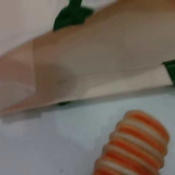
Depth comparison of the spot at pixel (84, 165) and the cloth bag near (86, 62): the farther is the cloth bag near (86, 62).
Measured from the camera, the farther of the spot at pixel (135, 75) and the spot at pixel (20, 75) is the spot at pixel (135, 75).
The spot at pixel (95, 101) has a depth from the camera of 26.5 cm.
